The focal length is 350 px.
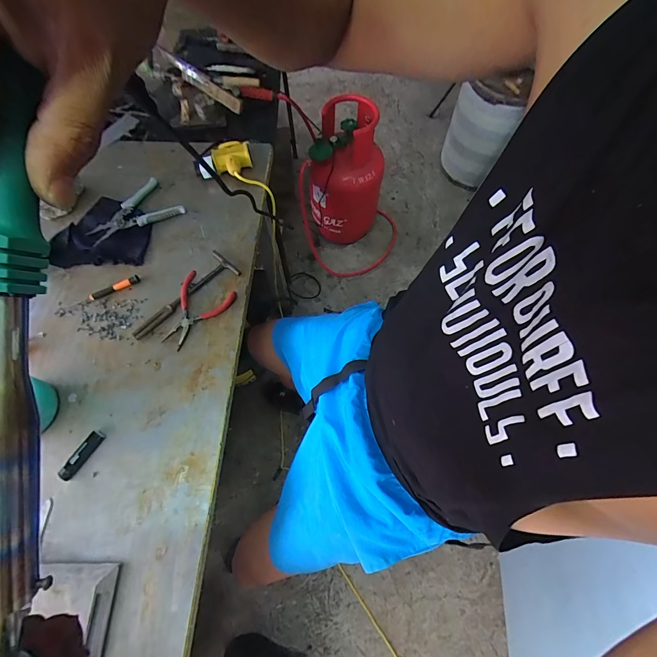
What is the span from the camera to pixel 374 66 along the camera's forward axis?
31.7 centimetres

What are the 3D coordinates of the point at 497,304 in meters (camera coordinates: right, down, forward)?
(0.134, -0.019, 0.273)

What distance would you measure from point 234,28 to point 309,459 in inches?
21.20

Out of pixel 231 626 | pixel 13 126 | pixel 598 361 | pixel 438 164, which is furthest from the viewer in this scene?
pixel 438 164

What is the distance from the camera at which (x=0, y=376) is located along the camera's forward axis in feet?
0.48

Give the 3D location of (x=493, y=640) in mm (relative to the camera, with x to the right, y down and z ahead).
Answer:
(500, 948, 1049)

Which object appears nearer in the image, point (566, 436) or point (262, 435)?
point (566, 436)

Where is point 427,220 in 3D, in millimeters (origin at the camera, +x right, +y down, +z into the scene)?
(502, -549, 1750)

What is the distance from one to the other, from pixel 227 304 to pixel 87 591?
18.66 inches

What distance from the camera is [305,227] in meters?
1.65

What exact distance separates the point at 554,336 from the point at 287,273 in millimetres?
1391

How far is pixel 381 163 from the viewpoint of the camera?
134.7cm

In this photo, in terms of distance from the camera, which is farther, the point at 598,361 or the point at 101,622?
the point at 101,622

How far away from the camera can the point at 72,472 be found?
54.5cm

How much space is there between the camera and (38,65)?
0.450ft

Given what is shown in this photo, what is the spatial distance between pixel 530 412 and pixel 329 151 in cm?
125.2

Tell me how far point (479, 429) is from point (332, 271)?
4.444 ft

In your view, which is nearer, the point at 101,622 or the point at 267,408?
the point at 101,622

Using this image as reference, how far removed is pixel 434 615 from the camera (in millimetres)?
1071

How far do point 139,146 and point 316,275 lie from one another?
897mm

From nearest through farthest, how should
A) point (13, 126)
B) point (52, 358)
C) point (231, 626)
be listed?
point (13, 126)
point (52, 358)
point (231, 626)

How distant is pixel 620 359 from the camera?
0.19 m

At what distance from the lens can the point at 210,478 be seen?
1.795 ft
